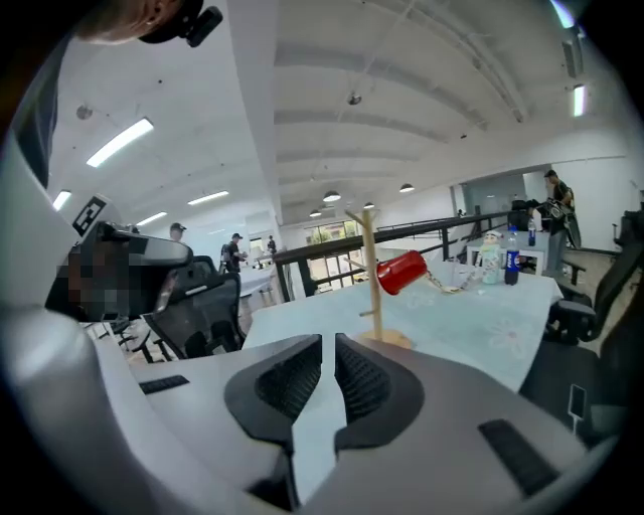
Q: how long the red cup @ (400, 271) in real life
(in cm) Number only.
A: 8.9
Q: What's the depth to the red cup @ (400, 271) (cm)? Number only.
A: 25.6
